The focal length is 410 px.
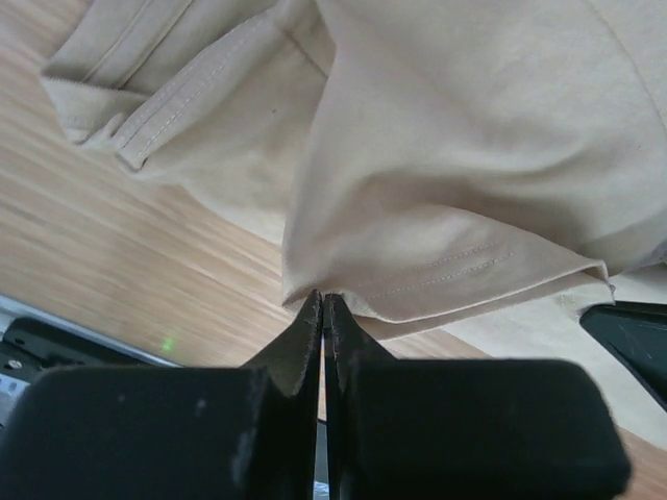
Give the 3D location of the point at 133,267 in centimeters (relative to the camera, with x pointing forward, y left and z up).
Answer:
(23.7, 11.7, -0.9)

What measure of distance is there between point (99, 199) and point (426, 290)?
167mm

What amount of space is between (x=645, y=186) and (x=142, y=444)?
0.709 feet

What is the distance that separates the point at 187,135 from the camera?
157mm

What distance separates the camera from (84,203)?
20.7 cm

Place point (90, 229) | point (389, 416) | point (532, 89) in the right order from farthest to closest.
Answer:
1. point (90, 229)
2. point (532, 89)
3. point (389, 416)

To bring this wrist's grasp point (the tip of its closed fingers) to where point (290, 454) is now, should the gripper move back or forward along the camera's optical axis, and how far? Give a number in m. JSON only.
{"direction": "back", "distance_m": 0.094}

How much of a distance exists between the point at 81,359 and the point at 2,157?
0.510 ft

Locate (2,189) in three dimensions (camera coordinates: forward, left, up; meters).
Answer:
(0.202, 0.166, 0.032)

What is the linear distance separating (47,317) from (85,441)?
297 mm

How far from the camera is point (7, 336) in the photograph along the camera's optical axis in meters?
0.272

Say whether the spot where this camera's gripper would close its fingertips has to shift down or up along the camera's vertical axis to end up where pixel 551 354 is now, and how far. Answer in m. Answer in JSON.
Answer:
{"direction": "down", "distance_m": 0.052}

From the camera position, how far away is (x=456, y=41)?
14.6 cm

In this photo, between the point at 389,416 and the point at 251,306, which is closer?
the point at 389,416

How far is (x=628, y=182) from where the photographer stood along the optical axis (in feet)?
0.581

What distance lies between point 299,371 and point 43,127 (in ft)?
0.579

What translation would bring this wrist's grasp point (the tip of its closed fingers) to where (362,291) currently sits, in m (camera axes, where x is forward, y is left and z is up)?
(0.029, -0.015, 0.001)

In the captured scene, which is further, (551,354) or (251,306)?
(551,354)

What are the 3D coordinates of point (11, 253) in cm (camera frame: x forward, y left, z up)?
(23.3, 18.6, -0.1)

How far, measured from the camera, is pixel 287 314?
260 mm

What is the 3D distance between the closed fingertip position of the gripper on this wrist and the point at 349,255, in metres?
0.027

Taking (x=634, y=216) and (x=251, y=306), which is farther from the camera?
(x=251, y=306)

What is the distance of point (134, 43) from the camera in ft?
0.499

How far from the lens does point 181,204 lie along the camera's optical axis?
206 mm

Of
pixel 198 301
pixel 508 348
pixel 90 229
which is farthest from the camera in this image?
pixel 508 348

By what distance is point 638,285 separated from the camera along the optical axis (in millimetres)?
221

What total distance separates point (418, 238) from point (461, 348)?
0.439 feet
